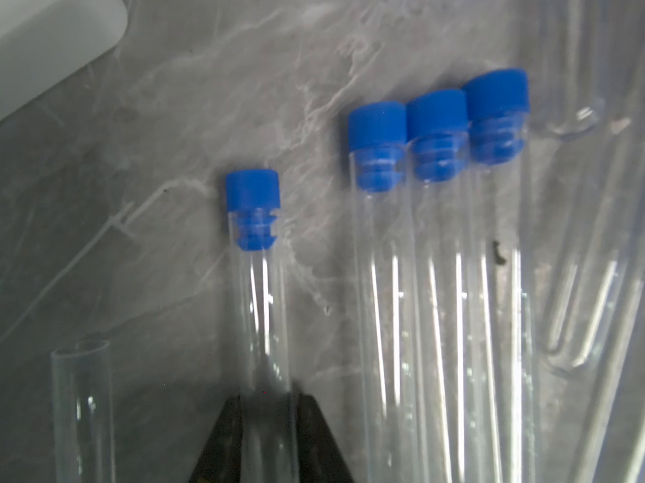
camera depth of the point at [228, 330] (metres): 0.096
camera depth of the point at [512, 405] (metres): 0.101
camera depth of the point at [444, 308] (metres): 0.100
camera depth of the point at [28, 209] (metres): 0.092
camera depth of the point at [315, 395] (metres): 0.098
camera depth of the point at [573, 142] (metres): 0.102
